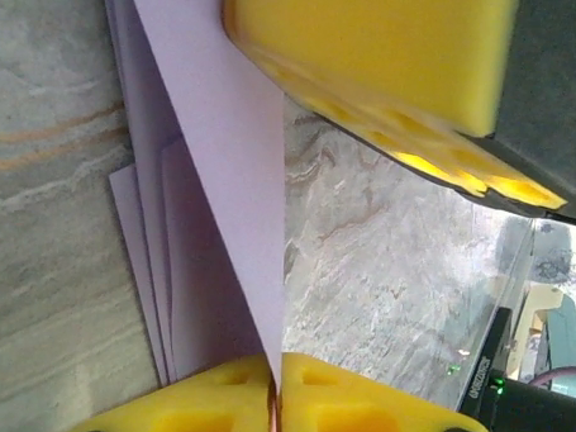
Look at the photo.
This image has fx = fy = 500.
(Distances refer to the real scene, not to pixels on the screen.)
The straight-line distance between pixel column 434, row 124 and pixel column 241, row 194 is 3.5cm.
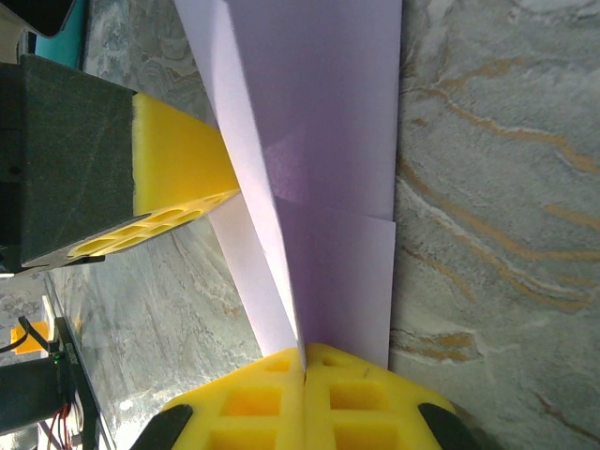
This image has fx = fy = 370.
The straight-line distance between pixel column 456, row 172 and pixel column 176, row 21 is 16.7cm.
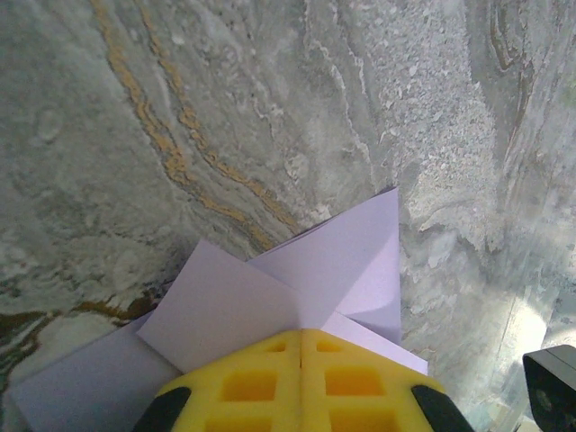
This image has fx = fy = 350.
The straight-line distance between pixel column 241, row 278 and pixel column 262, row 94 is 3.6cm.
